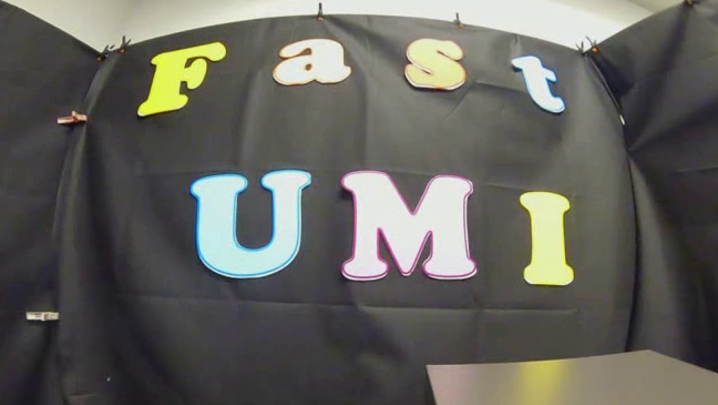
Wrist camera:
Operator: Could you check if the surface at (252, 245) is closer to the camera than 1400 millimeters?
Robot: Yes
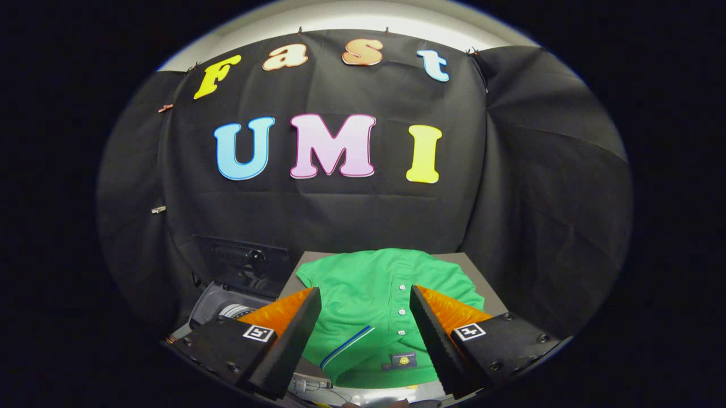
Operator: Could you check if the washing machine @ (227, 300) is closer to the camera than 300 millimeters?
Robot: No
